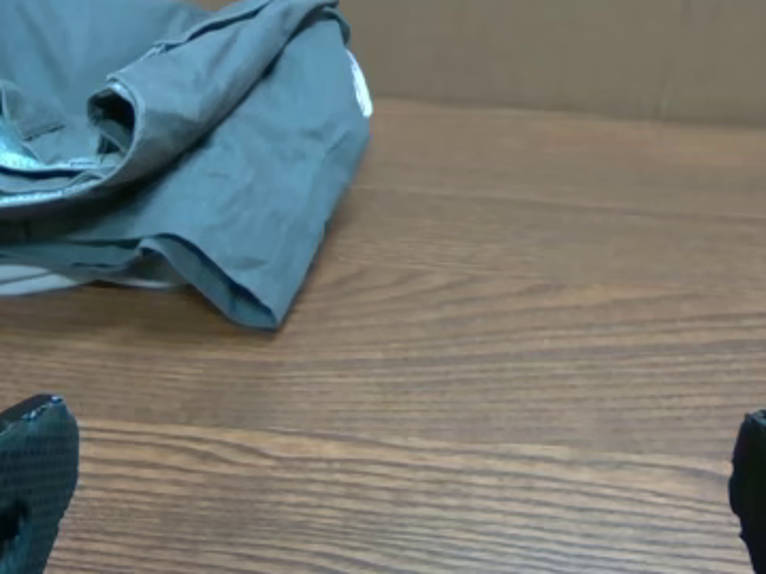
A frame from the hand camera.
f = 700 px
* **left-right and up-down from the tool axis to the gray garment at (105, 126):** 13cm to the left, 4cm down
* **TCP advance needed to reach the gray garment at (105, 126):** 22cm
